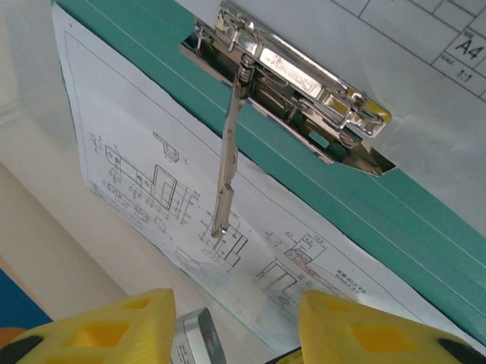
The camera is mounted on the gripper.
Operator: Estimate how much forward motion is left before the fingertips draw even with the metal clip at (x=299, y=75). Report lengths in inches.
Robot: 2.0 in.
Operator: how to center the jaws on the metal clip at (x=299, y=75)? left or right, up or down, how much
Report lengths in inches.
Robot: 0.9 in to the right / 2.3 in up.
